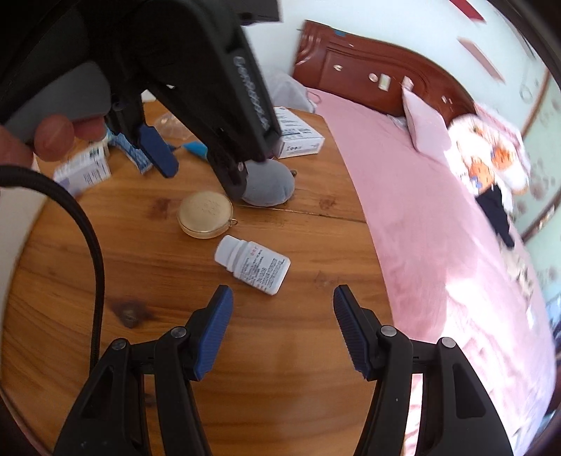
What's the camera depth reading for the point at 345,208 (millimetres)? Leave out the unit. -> 251
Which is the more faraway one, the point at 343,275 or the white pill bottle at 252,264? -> point at 343,275
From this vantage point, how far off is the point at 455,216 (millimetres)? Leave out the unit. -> 544
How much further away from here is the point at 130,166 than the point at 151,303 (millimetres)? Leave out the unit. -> 83
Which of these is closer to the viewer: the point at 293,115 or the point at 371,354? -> point at 371,354
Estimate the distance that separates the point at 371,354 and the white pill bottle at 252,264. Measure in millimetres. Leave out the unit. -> 106
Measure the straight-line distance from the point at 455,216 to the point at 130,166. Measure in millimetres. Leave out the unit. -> 848
